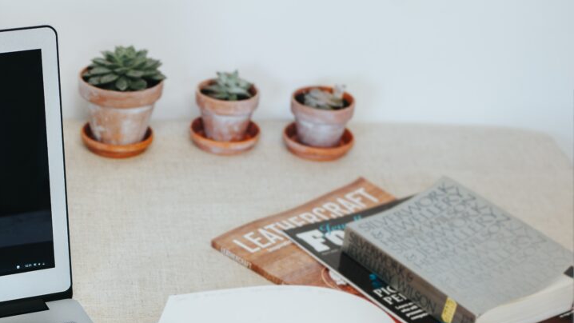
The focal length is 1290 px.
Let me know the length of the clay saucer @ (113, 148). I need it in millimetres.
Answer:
74 millimetres
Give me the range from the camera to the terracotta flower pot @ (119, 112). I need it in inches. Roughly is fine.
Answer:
55 inches
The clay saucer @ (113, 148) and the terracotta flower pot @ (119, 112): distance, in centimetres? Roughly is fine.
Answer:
5 centimetres
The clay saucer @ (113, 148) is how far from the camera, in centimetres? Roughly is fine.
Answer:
143 centimetres
